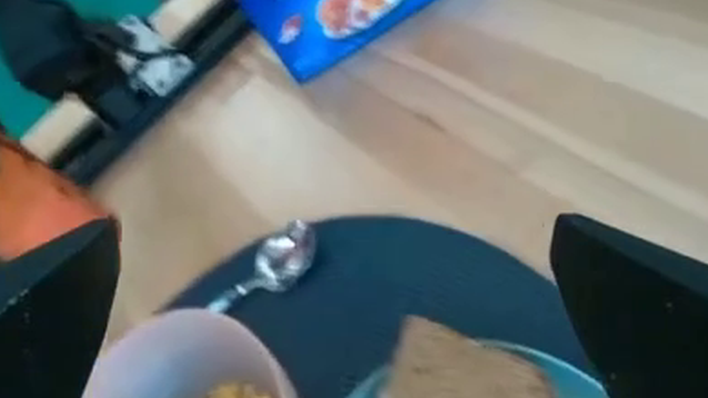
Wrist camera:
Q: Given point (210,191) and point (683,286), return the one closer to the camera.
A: Point (683,286).
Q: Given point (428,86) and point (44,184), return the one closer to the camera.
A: Point (44,184).
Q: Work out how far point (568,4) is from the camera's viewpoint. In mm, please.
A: 476 mm.
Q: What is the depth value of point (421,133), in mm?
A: 468 mm.
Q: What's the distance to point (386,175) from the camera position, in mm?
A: 462 mm.
